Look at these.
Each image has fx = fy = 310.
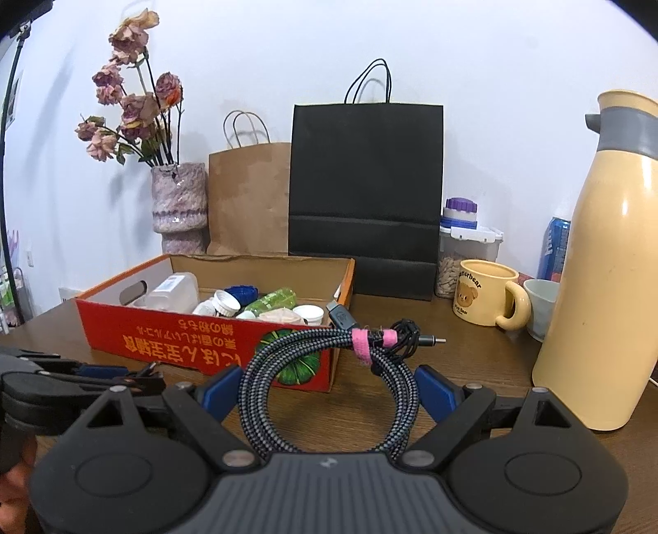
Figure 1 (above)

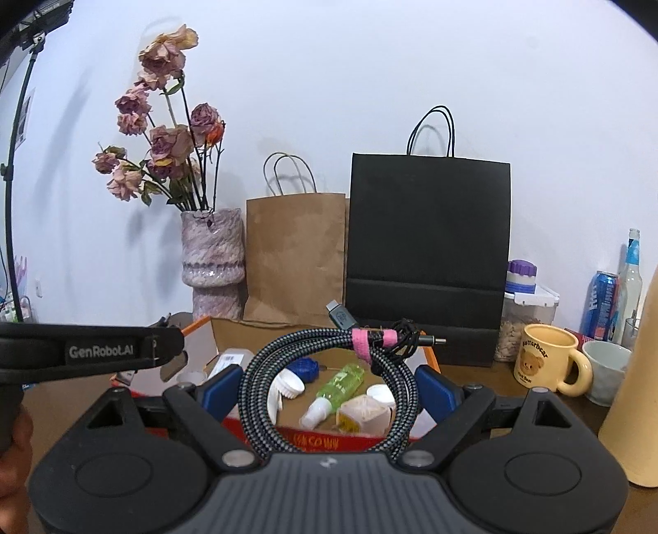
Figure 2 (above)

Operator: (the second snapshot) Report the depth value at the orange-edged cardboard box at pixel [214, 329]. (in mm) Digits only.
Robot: 463
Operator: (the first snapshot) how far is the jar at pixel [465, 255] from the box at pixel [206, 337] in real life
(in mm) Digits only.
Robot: 404
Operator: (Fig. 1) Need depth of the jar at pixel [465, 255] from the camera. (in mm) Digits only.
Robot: 464
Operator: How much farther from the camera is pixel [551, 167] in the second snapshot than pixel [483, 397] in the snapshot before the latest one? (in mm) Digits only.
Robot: 355
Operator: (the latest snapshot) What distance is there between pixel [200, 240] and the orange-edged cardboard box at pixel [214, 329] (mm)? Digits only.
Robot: 174
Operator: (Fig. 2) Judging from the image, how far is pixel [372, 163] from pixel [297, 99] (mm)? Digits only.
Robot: 256
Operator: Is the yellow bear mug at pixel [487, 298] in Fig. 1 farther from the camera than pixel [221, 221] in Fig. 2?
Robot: nope
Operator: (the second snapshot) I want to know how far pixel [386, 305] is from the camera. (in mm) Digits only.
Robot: 473
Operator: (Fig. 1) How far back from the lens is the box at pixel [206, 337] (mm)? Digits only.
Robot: 265
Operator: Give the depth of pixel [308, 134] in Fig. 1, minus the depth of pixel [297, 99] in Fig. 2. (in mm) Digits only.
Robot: -69
